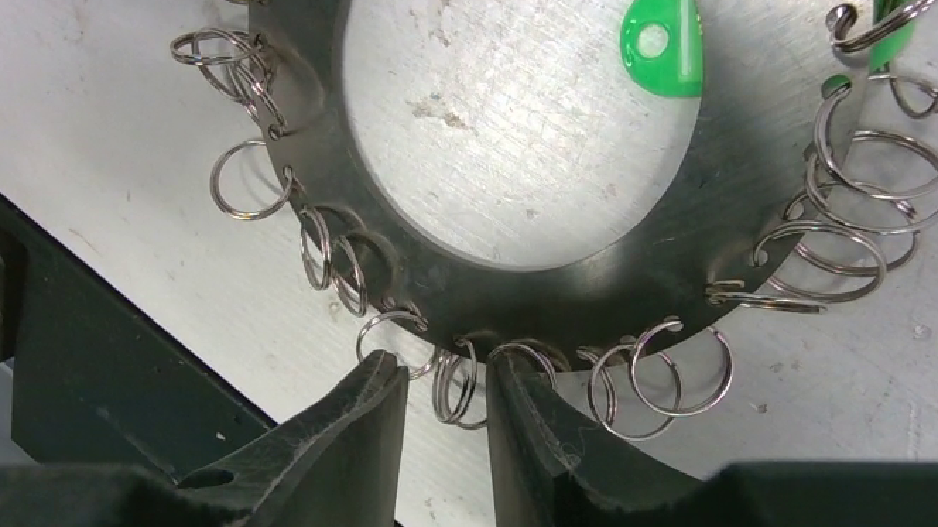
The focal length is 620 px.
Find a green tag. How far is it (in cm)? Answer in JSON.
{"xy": [661, 24], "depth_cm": 11.9}
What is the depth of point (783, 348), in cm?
13.2
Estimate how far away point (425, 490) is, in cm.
19.6
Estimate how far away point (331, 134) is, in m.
0.161
